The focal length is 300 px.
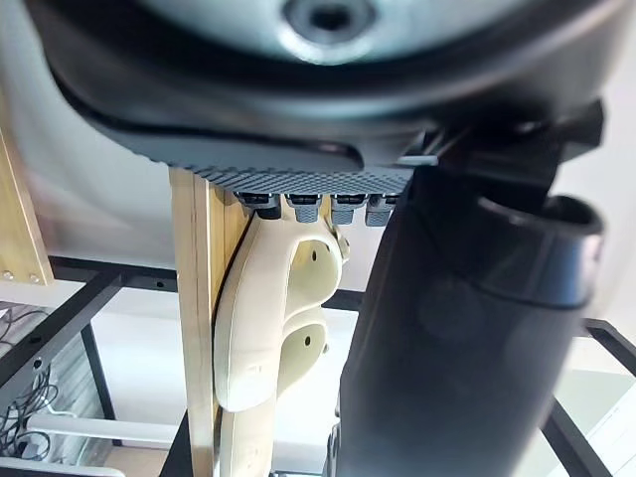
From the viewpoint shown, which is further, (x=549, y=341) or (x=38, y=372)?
(x=38, y=372)

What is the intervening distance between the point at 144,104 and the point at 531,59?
0.202ft

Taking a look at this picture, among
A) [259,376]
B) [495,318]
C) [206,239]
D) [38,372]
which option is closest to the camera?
[495,318]

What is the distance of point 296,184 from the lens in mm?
82

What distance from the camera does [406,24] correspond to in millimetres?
39

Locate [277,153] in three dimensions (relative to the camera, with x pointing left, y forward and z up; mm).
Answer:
(11, 62, 21)

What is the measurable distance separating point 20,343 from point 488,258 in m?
0.43

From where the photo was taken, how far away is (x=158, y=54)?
45mm

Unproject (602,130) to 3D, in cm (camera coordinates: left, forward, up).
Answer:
(-5.4, 5.7, 2.4)

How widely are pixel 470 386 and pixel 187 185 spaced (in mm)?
90

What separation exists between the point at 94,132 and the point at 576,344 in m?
0.78

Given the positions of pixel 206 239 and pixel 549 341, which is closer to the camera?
pixel 549 341

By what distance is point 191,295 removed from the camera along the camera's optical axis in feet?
0.38

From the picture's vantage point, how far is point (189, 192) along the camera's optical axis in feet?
0.30

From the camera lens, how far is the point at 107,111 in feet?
0.18

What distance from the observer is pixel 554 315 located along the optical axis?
45mm

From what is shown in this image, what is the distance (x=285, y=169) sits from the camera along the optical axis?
69 mm

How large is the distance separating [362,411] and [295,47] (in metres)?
0.07

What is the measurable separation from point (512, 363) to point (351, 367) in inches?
1.28

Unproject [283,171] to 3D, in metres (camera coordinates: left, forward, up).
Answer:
(0.011, 0.071, 0.020)

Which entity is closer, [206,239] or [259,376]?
[206,239]

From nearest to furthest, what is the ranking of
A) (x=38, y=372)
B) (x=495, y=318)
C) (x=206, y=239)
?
(x=495, y=318)
(x=206, y=239)
(x=38, y=372)

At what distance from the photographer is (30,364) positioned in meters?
0.28
